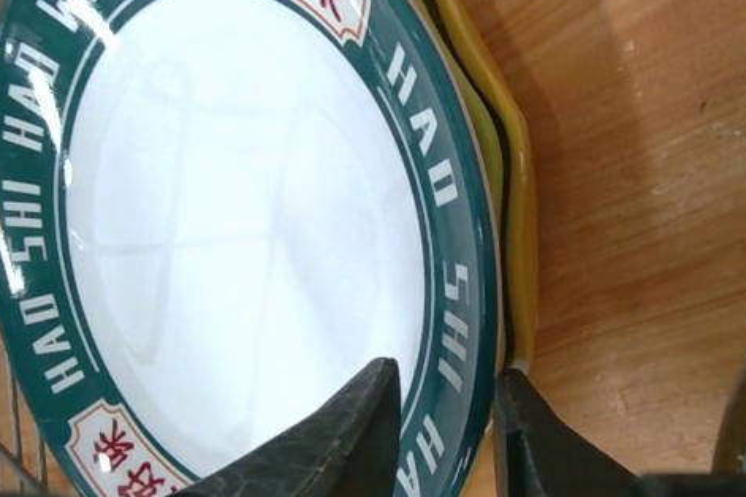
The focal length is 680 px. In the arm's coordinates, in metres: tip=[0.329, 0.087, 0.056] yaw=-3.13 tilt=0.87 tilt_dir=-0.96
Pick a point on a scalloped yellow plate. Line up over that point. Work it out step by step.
Scalloped yellow plate: pixel (515, 187)
Going straight down, the gripper lands at: (449, 373)
Gap right in the image ≈ 0.007 m
Gap up in the image ≈ 0.041 m
Image right, in the arm's axes = (cos(yaw), sin(yaw)) = (cos(-3.13), sin(-3.13)) = (-1.000, -0.012)
Image up, in the arm's axes = (-sin(yaw), cos(yaw)) = (0.012, -1.000)
Move = gap right × image right + gap up × image up = 0.007 × (-1.000, -0.012) + 0.041 × (0.012, -1.000) = (-0.007, -0.041) m
Goal = tip + move = (0.329, 0.087) + (-0.007, -0.041) = (0.322, 0.046) m
Length of the move = √((-0.007)² + (-0.041)²) = 0.042 m
Lined up to begin with (within 0.02 m)? 0.042 ≥ 0.02, so no
